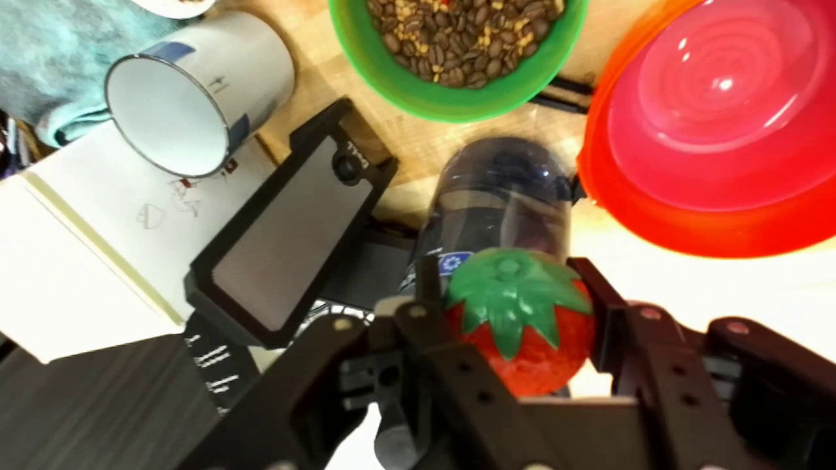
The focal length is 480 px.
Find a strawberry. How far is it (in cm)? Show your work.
Position in the image: (522, 329)
Edge pixels: (472, 255), (577, 370)
Span in the image = √((577 − 472)² + (370 − 255)²) = 156 px
Actual span ≈ 4.5 cm
Distance from the camera = focal length × actual span ÷ span in the image = 480 × 4.5 ÷ 156 = 13.8 cm
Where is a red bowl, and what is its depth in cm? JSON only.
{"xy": [712, 232], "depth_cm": 28.1}
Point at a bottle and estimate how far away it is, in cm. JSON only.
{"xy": [499, 212], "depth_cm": 25.3}
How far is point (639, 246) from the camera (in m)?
0.349
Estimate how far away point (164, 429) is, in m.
0.703
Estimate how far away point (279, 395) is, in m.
0.092
